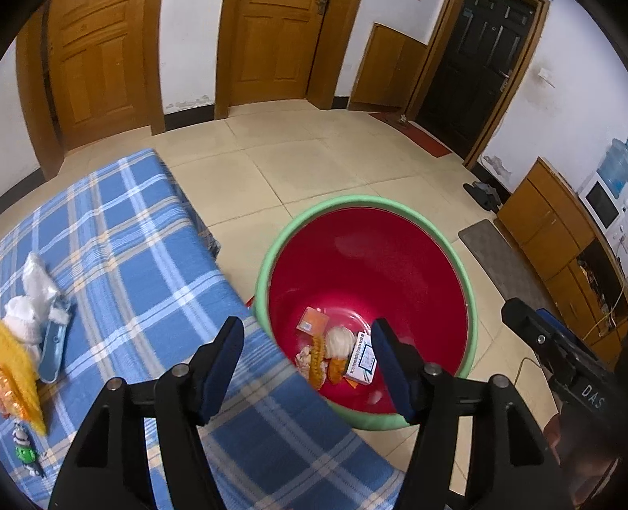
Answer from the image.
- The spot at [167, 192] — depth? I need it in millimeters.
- Around 218mm
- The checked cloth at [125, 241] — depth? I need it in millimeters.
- Around 174mm
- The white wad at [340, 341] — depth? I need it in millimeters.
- Around 384mm
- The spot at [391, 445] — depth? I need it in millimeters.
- Around 523mm
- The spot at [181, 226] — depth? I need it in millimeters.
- Around 196mm
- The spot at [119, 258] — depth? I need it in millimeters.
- Around 163mm
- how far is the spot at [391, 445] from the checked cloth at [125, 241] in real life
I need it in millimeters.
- Around 766mm
